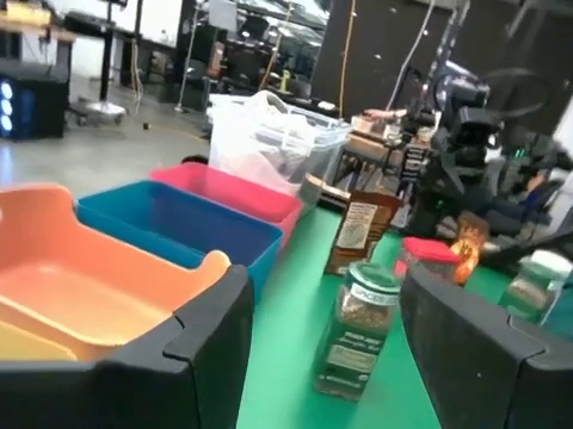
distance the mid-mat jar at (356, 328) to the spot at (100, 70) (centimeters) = 586
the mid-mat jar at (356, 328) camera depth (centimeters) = 29
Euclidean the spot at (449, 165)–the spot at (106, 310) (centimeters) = 47
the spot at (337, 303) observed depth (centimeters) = 30
